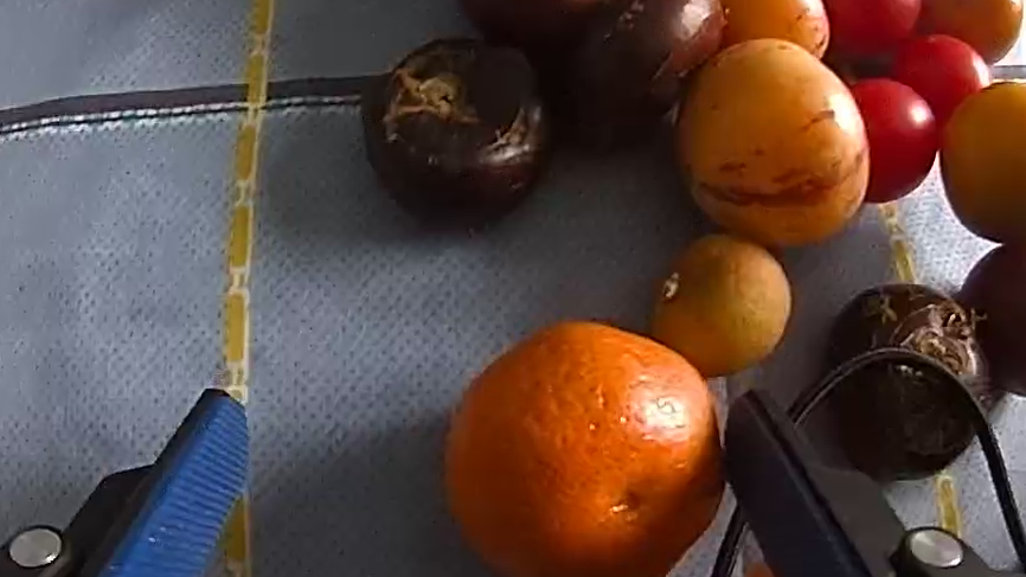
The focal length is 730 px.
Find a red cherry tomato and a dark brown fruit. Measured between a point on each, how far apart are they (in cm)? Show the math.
Red cherry tomato: at (899, 129), depth ≈ 14.7 cm
Dark brown fruit: at (451, 123), depth ≈ 14.5 cm
Offset across the image ≈ 10.2 cm
Depth offset = 14.7 - 14.5 = 0.2 cm
Distance = √(offset across the image² + depth offset²) = √(10.2² + 0.2²) = 10.2 cm
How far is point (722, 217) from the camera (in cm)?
14.2
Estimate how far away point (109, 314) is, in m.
0.144
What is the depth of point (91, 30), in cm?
17.3
